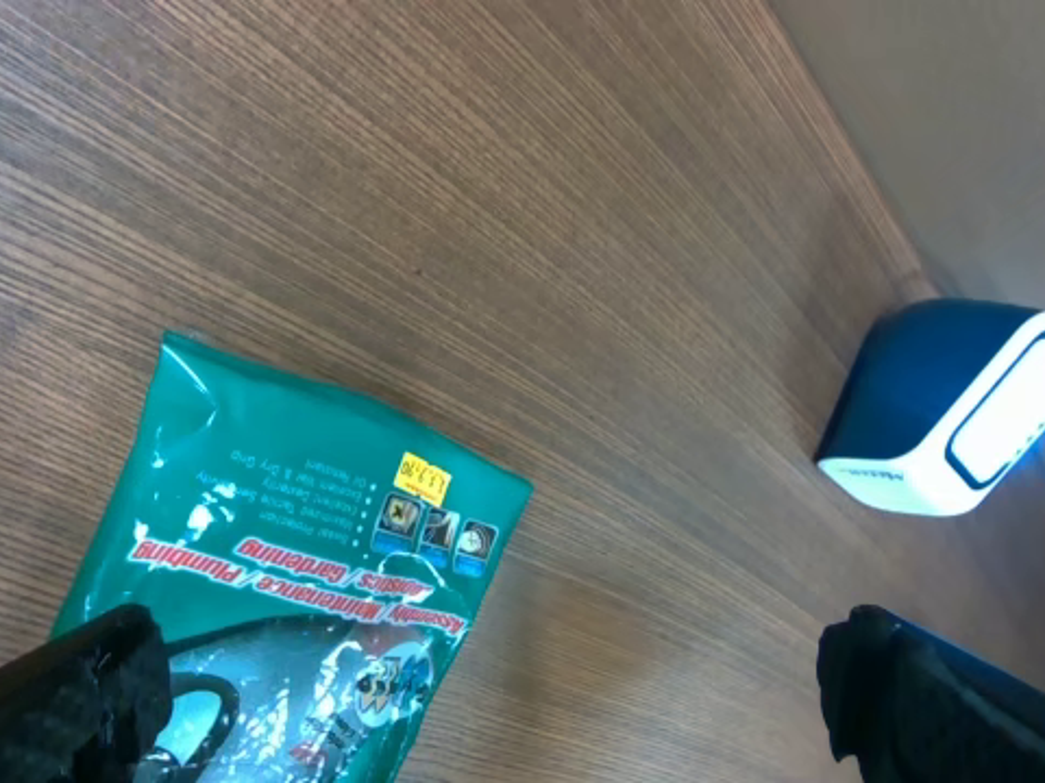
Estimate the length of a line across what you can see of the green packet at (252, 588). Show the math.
True span ≈ 12.7 cm
Edges: (98, 529), (450, 664)
Apparent span = √((450 − 98)² + (664 − 529)²) = 377 px
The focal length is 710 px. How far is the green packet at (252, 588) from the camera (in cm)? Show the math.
Distance = focal length × true span ÷ apparent span = 710 × 12.7 ÷ 377 = 23.9 cm
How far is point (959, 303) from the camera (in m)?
0.381
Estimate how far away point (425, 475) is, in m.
0.240
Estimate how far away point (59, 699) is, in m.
0.074
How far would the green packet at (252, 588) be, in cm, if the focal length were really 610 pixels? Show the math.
Distance = focal length × true span ÷ apparent span = 610 × 12.7 ÷ 377 = 20.5 cm
